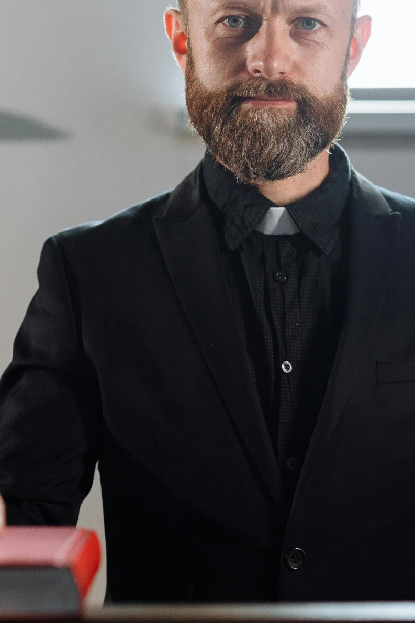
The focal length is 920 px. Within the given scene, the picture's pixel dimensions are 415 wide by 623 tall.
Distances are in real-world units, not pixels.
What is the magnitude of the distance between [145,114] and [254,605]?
47.6 inches

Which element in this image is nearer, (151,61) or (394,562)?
(394,562)

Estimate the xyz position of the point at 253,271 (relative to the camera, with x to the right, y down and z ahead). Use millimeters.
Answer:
(53, -46, 1065)

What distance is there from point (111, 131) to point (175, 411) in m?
0.72

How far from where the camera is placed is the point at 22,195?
161cm

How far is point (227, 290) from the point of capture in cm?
105

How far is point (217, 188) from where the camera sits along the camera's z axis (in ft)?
3.55

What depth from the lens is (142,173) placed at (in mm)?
1602

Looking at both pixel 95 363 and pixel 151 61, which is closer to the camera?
pixel 95 363

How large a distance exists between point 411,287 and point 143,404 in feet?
1.12

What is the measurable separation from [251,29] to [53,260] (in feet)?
1.20

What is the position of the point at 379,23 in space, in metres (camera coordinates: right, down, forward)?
(0.33, -0.55, 1.72)

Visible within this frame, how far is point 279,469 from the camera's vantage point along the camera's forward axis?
981mm

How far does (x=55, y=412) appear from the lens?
1.07m

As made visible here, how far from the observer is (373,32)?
172 centimetres

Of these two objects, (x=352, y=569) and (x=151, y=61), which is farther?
(x=151, y=61)

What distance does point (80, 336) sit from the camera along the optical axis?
109 centimetres

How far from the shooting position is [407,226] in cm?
113

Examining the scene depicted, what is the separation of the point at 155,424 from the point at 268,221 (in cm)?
27

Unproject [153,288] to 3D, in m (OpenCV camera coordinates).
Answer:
(-0.06, -0.03, 1.08)

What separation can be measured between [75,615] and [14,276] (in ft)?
3.96
